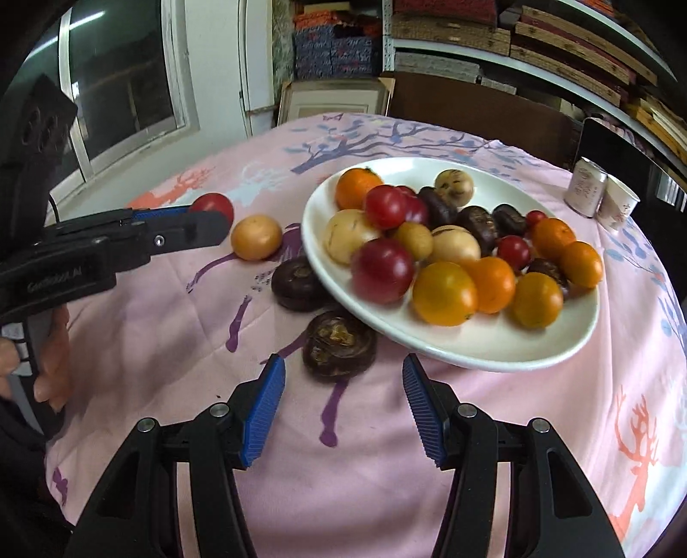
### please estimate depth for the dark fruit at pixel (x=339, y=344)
Roughly 14 cm from the viewpoint.

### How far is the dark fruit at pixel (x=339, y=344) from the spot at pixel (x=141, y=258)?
Looks like 11 cm.

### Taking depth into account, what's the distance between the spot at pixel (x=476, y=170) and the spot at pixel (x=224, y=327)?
I'd say 31 cm.

